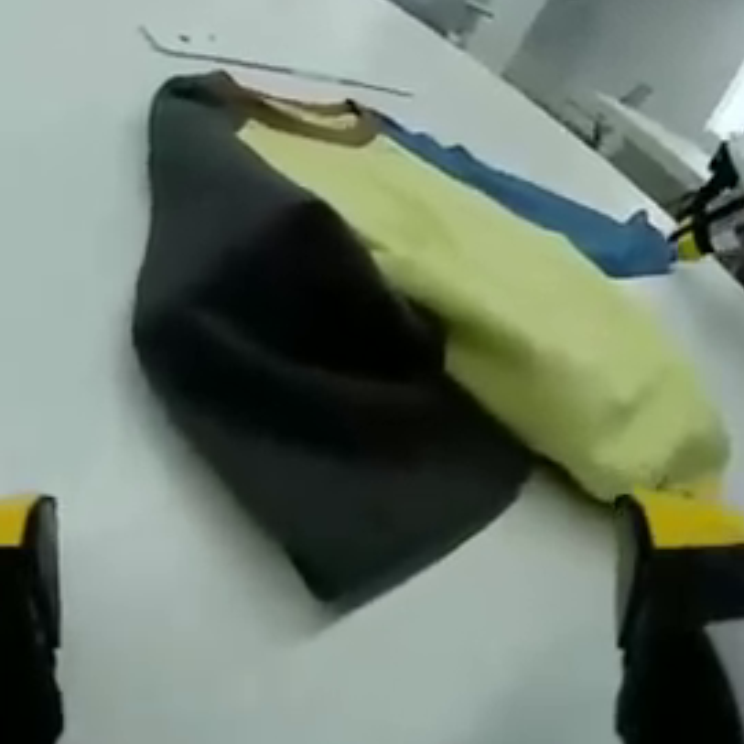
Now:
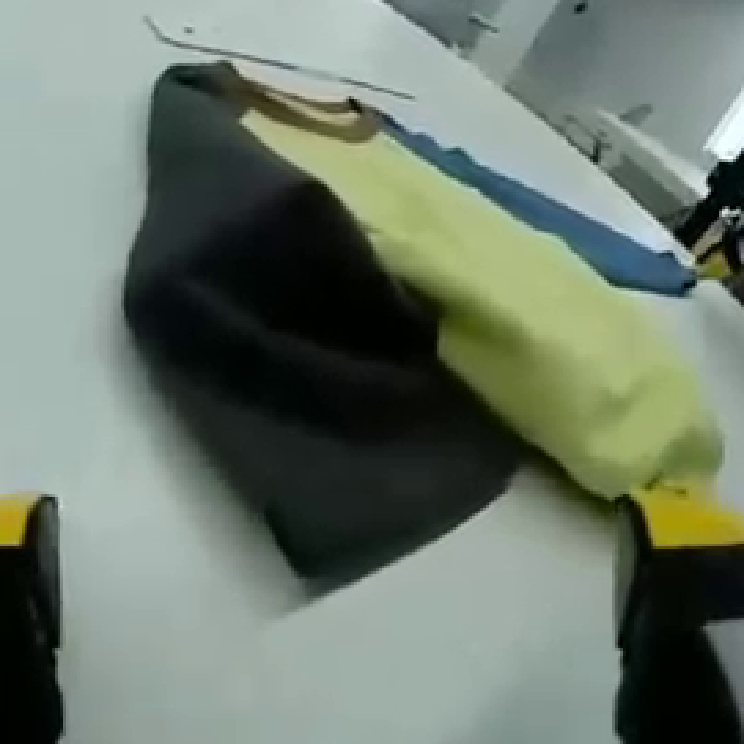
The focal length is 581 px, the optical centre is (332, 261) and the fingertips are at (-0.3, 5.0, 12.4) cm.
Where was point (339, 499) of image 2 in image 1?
[352, 520]
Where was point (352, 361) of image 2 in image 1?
[359, 382]
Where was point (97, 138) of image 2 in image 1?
[98, 153]
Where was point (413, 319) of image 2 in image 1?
[420, 338]
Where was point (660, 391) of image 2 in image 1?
[664, 395]
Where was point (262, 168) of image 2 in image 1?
[263, 186]
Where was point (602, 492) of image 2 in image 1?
[605, 496]
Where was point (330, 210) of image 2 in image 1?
[333, 228]
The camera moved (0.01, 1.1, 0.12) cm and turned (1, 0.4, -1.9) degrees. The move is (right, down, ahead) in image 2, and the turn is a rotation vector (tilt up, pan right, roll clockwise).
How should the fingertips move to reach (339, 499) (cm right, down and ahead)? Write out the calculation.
Same point in image 1: (352, 520)
Lens distortion: too large to triangulate
Estimated depth ≈ 15.2 cm
Right of the camera ≈ 0.2 cm
Down from the camera ≈ 6.6 cm
From the fingertips = (right, down, depth) − fingertips = (0.2, 6.6, 15.2) − (-0.3, 5.0, 12.4) = (0.5, 1.6, 2.8) cm
Would the fingertips close on that exact spot? no
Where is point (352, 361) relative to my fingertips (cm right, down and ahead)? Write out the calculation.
Same point in image 1: (359, 382)
Lens distortion: small
Without the rotation = (359, 382) rotated by (-1, -0.4, 1.9) degrees = (351, 393)
Shift in y = 393 − 361 = 32 px
Pixels from centre = 393 − 261 = 132 px
Depth = (focal length × move down − pixels from centre × move ahead) ÷ shift = (581 × 1.1 − 132 × 0.12) ÷ 32 = (639.1 − 15.84) ÷ 32 = 623.26 ÷ 32 = 19.5 cm
Right of the camera = (x − centre x) × depth ÷ focal length = (352 − 332) × 19.5 ÷ 581 = 0.7 cm
Down from the camera = (y − centre y) × depth ÷ focal length = (361 − 261) × 19.5 ÷ 581 = 3.4 cm
From the fingertips = (right, down, depth) − fingertips = (0.7, 3.4, 19.5) − (-0.3, 5.0, 12.4) = (1.0, -1.6, 7.1) cm
Would the fingertips close on that exact spot? no
